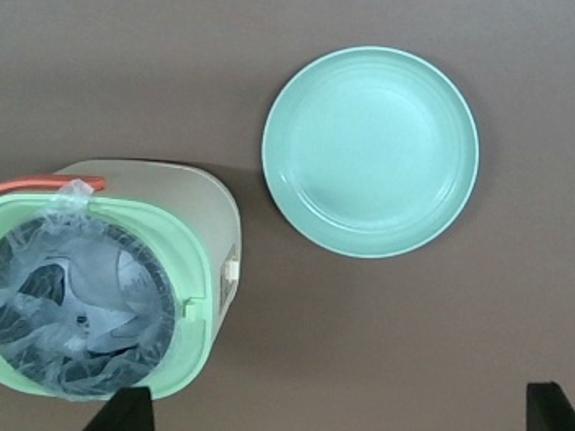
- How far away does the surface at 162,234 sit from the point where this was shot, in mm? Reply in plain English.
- Looking through the camera, the surface at 162,234 is about 475 mm away.
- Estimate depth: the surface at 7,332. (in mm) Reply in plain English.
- The range from the camera to the surface at 7,332 is 508 mm.
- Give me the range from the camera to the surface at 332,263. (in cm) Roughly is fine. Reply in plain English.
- Measured from the camera, the surface at 332,263 is 64 cm away.
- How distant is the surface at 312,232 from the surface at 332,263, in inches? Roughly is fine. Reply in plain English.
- The surface at 332,263 and the surface at 312,232 are 2 in apart.
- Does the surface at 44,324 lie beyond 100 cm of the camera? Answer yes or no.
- no
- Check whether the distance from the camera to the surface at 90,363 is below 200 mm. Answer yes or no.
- no
